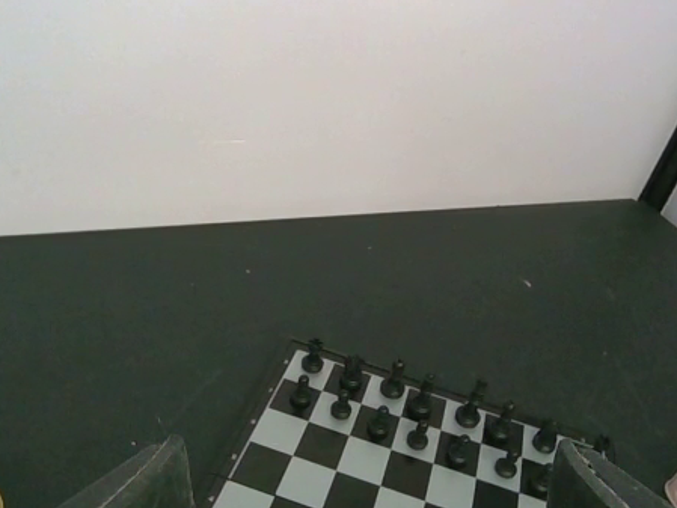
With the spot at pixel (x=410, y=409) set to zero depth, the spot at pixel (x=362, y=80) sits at 17.7 centimeters.
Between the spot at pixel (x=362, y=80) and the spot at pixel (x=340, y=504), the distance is 41.9 centimeters.
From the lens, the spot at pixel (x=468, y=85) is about 66.4 centimeters away.
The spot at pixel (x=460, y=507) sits 38.6 centimeters from the camera.
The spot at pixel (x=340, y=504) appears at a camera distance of 37.7 centimeters.
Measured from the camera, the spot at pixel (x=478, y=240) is 68.8 centimeters away.
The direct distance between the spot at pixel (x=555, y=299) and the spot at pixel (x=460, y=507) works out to 30.3 centimeters.
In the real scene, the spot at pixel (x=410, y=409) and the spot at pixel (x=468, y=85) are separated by 39.0 centimeters, point to point.
